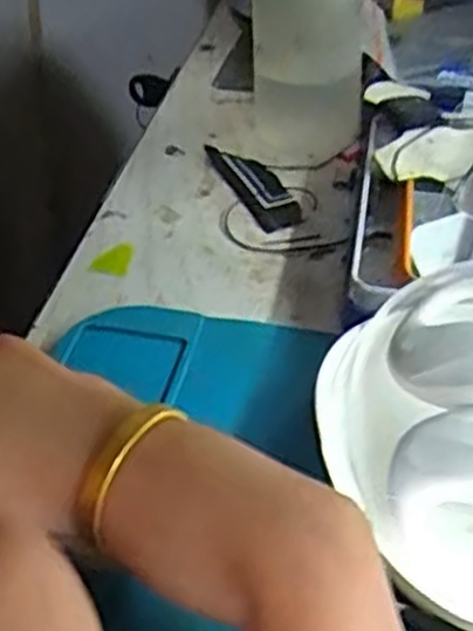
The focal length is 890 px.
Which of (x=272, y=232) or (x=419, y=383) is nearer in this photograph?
(x=419, y=383)

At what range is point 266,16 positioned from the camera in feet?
0.93

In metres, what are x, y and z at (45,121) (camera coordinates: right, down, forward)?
(-0.153, -0.155, 0.714)

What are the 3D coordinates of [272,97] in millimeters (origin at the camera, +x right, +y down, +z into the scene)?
(13, -78, 319)

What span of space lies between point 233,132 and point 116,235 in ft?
0.23

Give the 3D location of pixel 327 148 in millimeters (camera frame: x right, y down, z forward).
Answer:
(31, -57, 302)

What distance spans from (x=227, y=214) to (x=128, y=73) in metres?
0.41

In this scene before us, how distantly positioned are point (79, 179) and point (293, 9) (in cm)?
47.4

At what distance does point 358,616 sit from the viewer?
0.10 meters

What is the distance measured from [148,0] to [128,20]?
31 millimetres

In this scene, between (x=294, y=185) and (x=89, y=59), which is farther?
(x=89, y=59)

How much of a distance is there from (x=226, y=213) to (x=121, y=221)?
3.3 centimetres

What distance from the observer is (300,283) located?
245 millimetres

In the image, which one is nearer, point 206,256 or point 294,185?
point 206,256

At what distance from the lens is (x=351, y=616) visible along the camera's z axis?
0.330 feet

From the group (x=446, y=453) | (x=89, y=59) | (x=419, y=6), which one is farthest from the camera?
(x=89, y=59)

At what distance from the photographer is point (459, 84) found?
28.7 centimetres

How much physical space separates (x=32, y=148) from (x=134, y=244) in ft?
1.63

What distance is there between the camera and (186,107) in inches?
13.44

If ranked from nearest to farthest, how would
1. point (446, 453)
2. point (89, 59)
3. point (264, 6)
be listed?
point (446, 453) < point (264, 6) < point (89, 59)

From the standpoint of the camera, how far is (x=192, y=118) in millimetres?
333

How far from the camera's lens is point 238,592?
10.7cm

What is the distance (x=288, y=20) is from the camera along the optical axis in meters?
0.28
